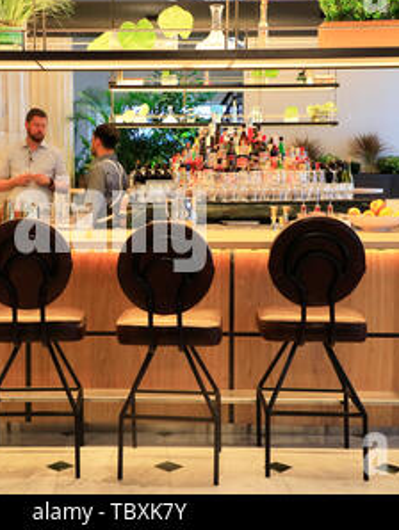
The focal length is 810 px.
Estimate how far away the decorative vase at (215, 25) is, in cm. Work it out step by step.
Opposite edges: (212, 4), (211, 49)
Actual size ≈ 24.8 cm
Apparent size = √((212 - 211)² + (49 - 4)²) = 45 px
Depth = focal length · actual size / apparent size = 810 · 24.8 / 45 = 446.4 cm
